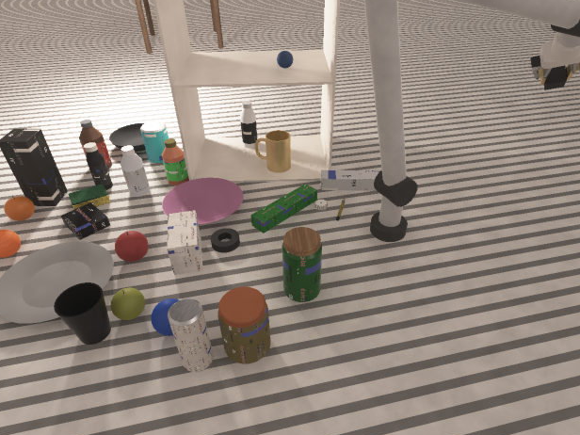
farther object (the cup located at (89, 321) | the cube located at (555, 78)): The cube.
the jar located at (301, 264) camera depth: 73.6 cm.
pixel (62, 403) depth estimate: 65.3 cm.
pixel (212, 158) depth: 125.8 cm.
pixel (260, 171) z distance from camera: 119.2 cm.
